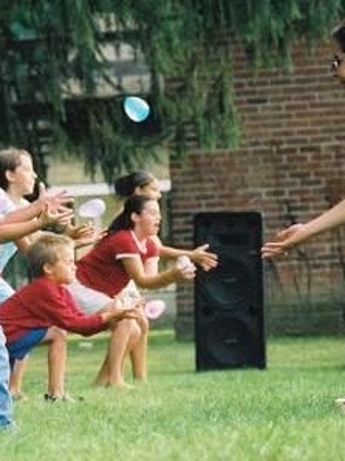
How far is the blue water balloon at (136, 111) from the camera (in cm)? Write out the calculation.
Opposite edges: (123, 109), (150, 109)
Real size ≈ 25.7 cm
Size in the image = 150 − 123 = 27 px
Focal length ≈ 2310 px
Distance = focal length × real size / size in the image = 2310 × 25.7 / 27 = 2198.8 cm
